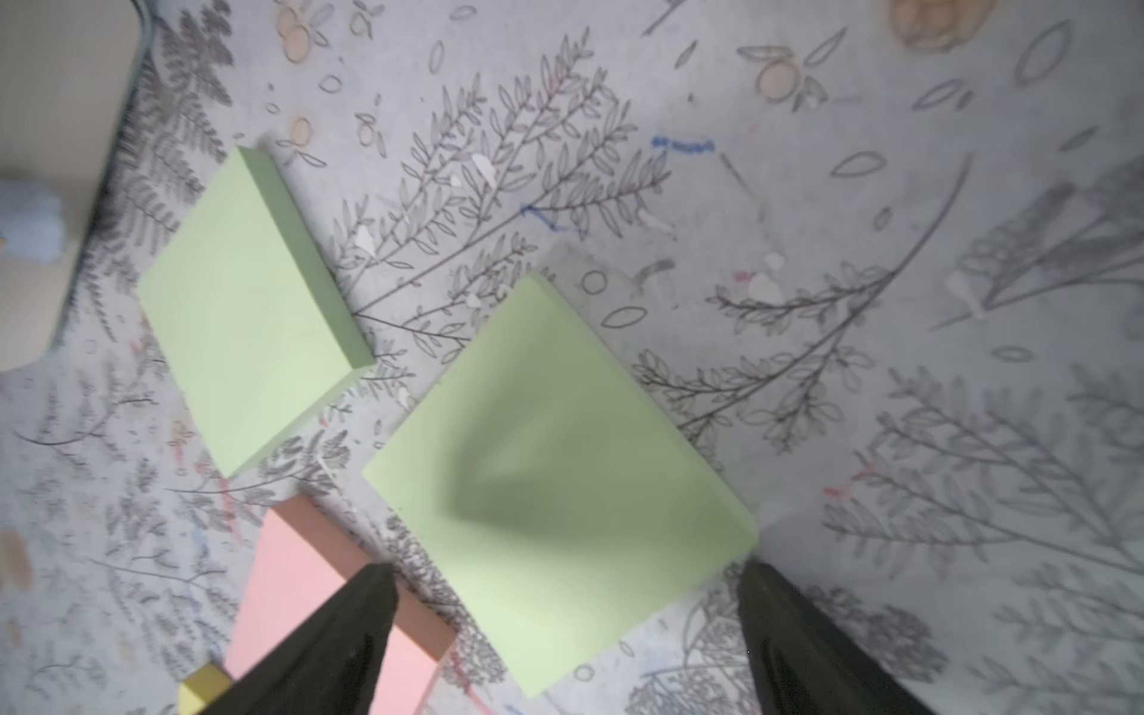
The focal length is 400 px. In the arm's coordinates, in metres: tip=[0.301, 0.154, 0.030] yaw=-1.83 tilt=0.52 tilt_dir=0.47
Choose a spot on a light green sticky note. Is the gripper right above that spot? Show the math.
Light green sticky note: at (569, 515)
Going straight down, the gripper lands at: (583, 562)
Error right in the picture ≈ -0.004 m
Error up in the picture ≈ 0.011 m
Picture right, in the arm's axes = (cos(yaw), sin(yaw)) = (cos(-1.83), sin(-1.83)) = (-0.256, -0.967)
Picture up, in the arm's axes = (-sin(yaw), cos(yaw)) = (0.967, -0.256)
Move = error right × picture right + error up × picture up = -0.004 × (-0.256, -0.967) + 0.011 × (0.967, -0.256) = (0.012, 0.001) m
Target = tip + move = (0.301, 0.154) + (0.012, 0.001) = (0.313, 0.155) m
Distance to move = √(0.012² + 0.001²) = 0.012 m
Lined up (within 0.02 m)? 0.012 < 0.02, so yes
